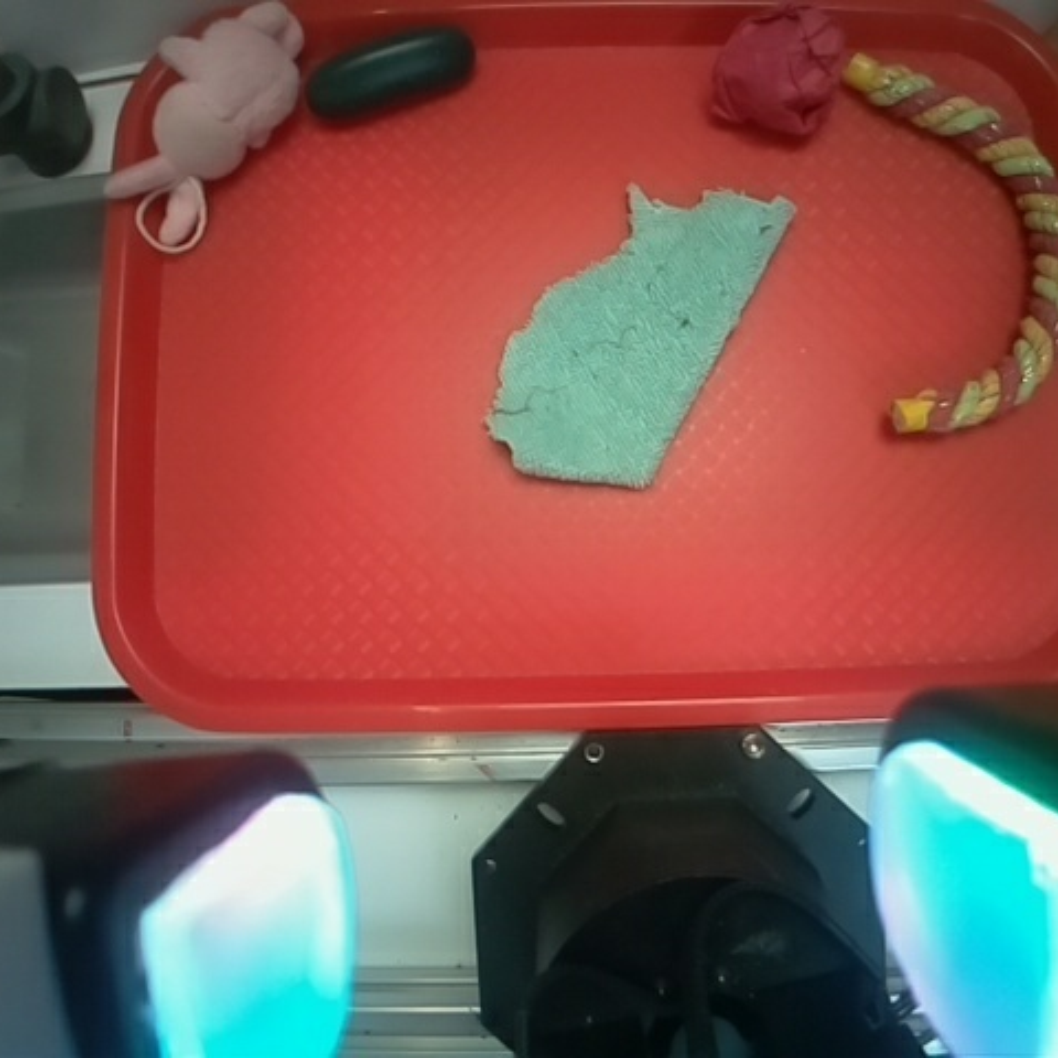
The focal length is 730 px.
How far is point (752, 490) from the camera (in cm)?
29.1
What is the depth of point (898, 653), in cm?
28.8
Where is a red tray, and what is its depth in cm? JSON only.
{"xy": [613, 640], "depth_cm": 28.6}
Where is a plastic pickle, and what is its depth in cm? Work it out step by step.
Location: (391, 71)
Edge pixels: (307, 101), (472, 46)
Size in pixels = sqrt((472 - 307)**2 + (101 - 46)**2) = 174 px
Actual size ~ 7.2 cm
Depth = focal length * actual size / size in pixels = 730 * 7.2 / 174 = 30.2 cm
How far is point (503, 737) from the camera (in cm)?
28.4
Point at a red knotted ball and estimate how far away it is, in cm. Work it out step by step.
Location: (774, 71)
Edge pixels: (718, 52), (838, 82)
Size in pixels = sqrt((838 - 718)**2 + (82 - 52)**2) = 124 px
Actual size ~ 4.9 cm
Depth = focal length * actual size / size in pixels = 730 * 4.9 / 124 = 28.8 cm
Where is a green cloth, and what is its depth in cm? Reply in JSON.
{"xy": [631, 353], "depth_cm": 29.0}
